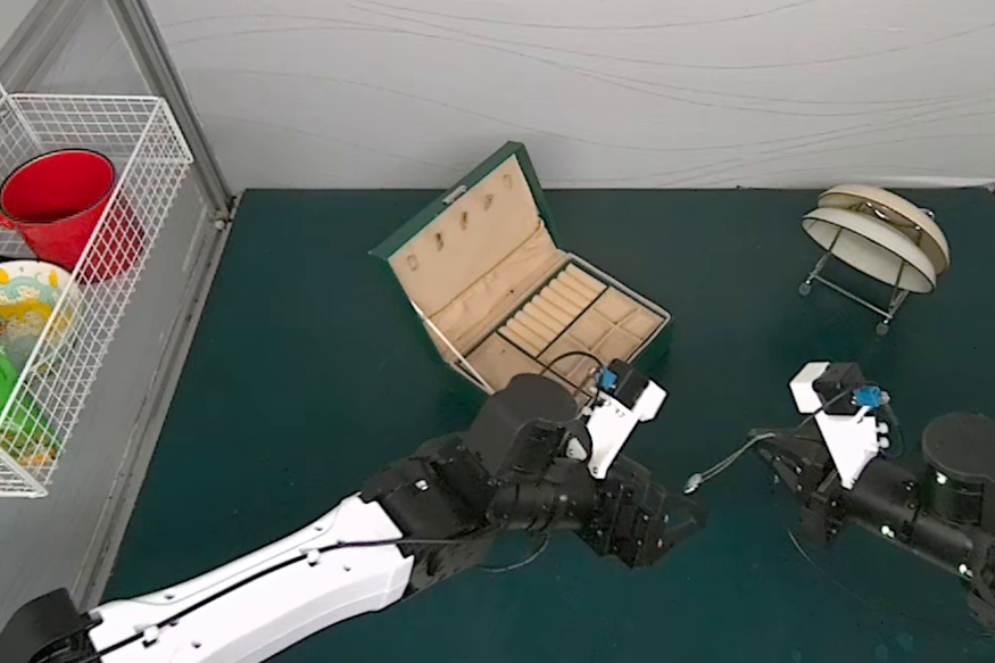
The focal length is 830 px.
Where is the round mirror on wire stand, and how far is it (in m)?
(881, 248), 0.945 m
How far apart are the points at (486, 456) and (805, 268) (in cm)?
64.2
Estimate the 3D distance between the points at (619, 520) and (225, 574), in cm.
29.1
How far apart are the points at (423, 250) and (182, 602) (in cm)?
52.3
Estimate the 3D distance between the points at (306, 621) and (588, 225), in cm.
65.2
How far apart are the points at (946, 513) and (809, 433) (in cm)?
13.5
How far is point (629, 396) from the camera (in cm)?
68.3
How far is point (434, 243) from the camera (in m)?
0.956
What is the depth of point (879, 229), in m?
0.967
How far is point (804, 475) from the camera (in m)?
0.672
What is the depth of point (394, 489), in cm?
57.5
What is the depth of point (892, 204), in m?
0.969
